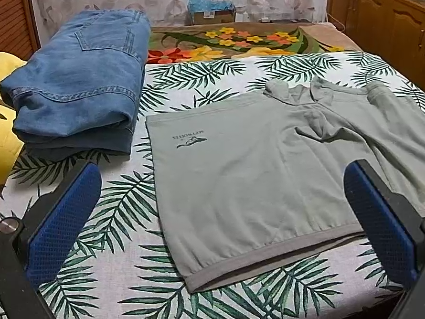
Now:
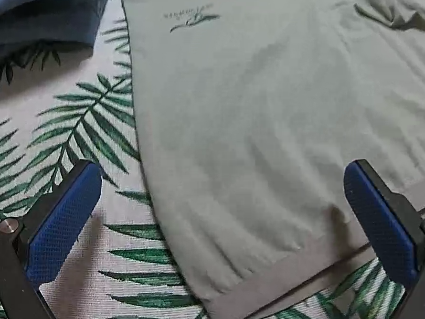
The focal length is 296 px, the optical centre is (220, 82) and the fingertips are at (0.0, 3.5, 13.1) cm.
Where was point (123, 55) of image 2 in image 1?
[148, 160]
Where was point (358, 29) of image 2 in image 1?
[296, 145]
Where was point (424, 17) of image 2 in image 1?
[348, 130]
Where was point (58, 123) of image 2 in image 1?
[111, 196]
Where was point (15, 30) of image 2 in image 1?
[81, 139]
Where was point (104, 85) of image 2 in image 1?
[138, 177]
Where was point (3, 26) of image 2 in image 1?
[76, 138]
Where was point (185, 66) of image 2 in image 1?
[185, 169]
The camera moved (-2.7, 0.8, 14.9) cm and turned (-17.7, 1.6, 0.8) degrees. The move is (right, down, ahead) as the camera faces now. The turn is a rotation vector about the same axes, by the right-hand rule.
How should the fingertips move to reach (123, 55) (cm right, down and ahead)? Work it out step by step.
In image 1: (148, 160)
Lens distortion: small
Without the rotation = (148, 160) rotated by (17.7, -1.6, -0.8) degrees = (142, 68)
Shift in x = 142 - 123 = 19 px
Pixels from centre = 142 - 220 = -78 px
Depth = (focal length × move right - pixels from centre × move ahead) / shift = (296 × (-2.7) - (-78) × 14.9) / 19 = (-799.2 - (-1162.2)) / 19 = 363 / 19 = 19.1 cm
Right of the camera ≈ -6.5 cm
Down from the camera ≈ -1.8 cm
Offset = (right, down, depth) - fingertips = (-6.5, -1.8, 19.1) - (0.0, 3.5, 13.1) = (-6.5, -5.3, 6.0) cm
Between the fingers? no
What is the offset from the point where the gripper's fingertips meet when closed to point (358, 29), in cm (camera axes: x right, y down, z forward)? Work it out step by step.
In image 1: (296, 145)
Lens distortion: too large to triangulate
Estimated depth ≈ 21.8 cm
Right of the camera ≈ 11.1 cm
Down from the camera ≈ -4.2 cm
Offset = (right, down, depth) - fingertips = (11.1, -4.2, 21.8) - (0.0, 3.5, 13.1) = (11.1, -7.7, 8.7) cm
Between the fingers? no
